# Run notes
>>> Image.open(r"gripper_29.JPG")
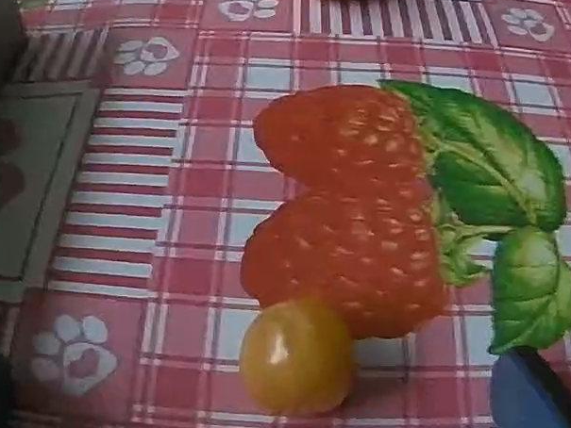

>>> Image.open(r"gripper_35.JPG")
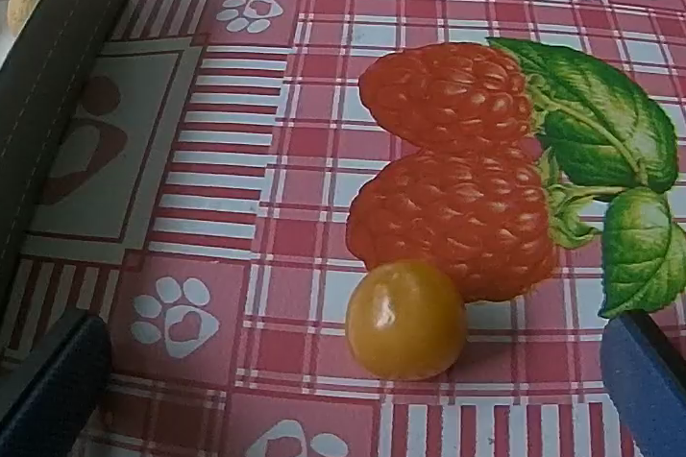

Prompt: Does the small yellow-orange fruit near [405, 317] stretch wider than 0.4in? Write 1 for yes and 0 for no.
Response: 1

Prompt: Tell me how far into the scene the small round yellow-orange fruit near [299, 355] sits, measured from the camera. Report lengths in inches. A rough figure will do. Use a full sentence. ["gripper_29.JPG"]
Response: From the lens, the small round yellow-orange fruit near [299, 355] is about 4in away.

